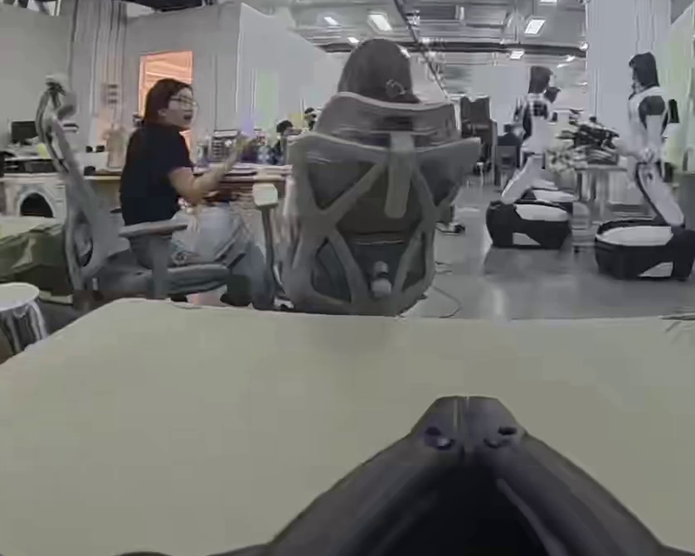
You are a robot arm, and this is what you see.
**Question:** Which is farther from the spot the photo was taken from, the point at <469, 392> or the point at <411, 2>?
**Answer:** The point at <411, 2>

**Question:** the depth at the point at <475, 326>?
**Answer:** 3.5 ft

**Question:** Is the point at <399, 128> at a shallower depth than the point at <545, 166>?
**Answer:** Yep

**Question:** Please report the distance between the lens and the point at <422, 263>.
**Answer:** 4.8 ft

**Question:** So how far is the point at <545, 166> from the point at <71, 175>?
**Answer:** 11.5 ft

